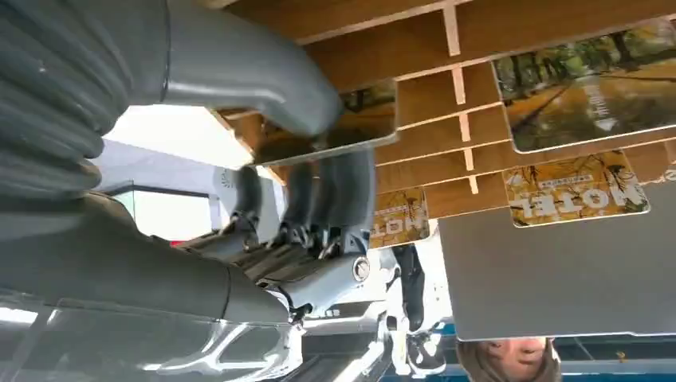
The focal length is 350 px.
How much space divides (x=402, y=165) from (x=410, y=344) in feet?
7.02

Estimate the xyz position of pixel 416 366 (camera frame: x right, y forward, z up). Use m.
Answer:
(0.476, 2.088, -1.054)

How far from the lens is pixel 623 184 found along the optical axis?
0.514ft

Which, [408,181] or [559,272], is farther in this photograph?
[559,272]

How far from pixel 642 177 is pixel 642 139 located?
2.8 cm

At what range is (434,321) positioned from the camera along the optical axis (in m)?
2.01

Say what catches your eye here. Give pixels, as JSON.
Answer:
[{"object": "thin printed rectangle", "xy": [335, 128]}]

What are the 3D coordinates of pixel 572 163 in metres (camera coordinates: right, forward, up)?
(0.117, 0.170, 0.015)

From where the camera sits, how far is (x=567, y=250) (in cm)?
29.4

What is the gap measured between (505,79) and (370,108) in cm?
4.8

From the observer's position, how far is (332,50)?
0.14 meters

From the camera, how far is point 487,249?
0.31m

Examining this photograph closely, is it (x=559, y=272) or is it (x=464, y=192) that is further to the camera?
(x=559, y=272)

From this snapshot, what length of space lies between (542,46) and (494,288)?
0.778 feet

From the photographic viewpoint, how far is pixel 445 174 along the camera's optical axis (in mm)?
186

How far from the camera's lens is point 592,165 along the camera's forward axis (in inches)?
6.55

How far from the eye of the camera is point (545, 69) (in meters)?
0.12

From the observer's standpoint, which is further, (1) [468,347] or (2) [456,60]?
(1) [468,347]
